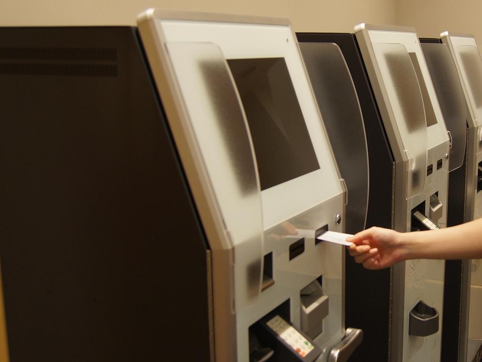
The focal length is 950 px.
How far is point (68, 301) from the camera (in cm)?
161.1
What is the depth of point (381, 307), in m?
2.232
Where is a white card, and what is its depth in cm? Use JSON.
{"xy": [335, 238], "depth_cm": 175.9}
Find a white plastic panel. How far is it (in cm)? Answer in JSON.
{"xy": [224, 154], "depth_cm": 148.9}
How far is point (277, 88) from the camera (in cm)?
176.6
